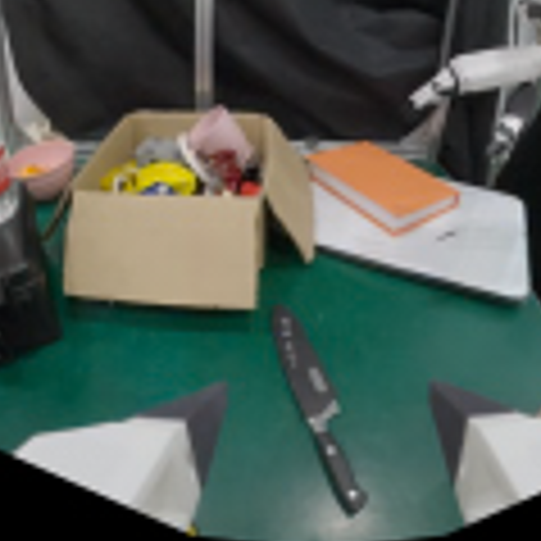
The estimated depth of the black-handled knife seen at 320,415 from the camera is 372 mm.
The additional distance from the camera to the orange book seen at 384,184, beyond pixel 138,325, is 171 mm.
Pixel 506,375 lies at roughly 396 mm from the camera.
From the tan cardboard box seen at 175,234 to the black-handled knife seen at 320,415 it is 248 mm.
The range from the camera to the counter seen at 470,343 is 436 mm.
